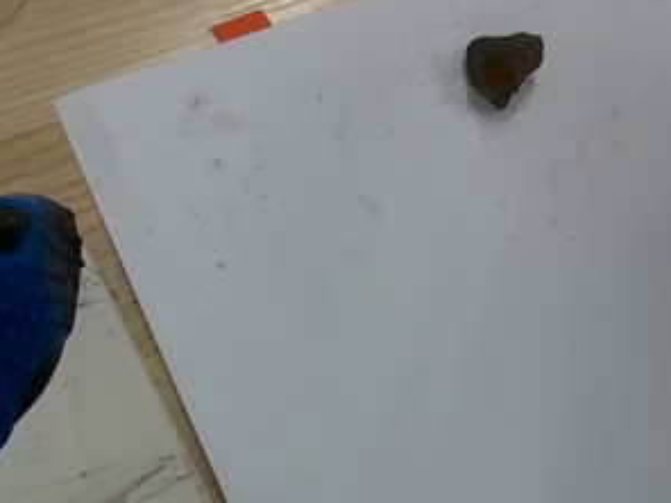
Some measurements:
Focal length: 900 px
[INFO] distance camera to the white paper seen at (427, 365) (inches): 10.7
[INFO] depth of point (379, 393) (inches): 10.5
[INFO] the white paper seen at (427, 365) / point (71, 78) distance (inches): 5.7
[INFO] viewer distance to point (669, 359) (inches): 11.3
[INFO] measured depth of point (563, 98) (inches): 12.3
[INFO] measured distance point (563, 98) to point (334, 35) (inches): 3.3
